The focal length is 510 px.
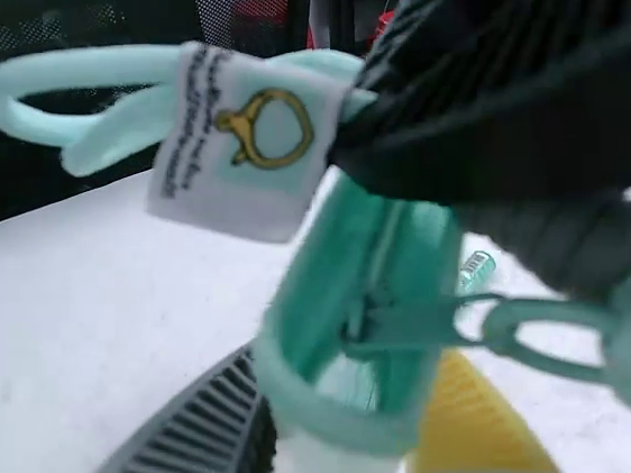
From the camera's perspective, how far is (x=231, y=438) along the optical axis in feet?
0.301

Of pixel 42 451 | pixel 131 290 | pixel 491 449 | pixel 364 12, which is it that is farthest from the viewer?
pixel 364 12

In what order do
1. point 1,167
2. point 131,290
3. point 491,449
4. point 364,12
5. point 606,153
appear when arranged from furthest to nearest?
point 364,12 → point 1,167 → point 131,290 → point 491,449 → point 606,153

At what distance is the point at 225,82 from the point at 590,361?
29.7cm

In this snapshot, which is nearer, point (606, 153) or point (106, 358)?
point (606, 153)

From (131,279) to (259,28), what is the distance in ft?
1.281

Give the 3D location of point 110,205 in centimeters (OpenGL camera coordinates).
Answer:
(-20.0, 3.1, -50.5)

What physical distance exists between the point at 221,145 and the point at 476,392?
0.070 metres

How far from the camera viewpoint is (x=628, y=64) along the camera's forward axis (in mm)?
36

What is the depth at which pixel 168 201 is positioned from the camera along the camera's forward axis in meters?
0.098

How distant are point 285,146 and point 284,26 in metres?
0.633

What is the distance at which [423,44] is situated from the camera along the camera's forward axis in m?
0.088

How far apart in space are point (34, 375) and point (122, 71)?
326 mm

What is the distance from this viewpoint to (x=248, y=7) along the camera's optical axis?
2.048 feet

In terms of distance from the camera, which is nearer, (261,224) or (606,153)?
(606,153)

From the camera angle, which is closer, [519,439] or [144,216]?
[519,439]

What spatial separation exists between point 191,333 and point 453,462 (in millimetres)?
300

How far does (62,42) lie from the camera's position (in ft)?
1.773

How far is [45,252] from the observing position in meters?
0.461

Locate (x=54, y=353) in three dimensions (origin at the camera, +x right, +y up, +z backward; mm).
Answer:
(-185, -83, -367)

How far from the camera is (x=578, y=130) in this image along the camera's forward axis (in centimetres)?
4.3

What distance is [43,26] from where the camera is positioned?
51.8 centimetres

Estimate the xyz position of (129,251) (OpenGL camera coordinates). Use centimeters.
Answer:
(-16.0, -1.3, -44.5)
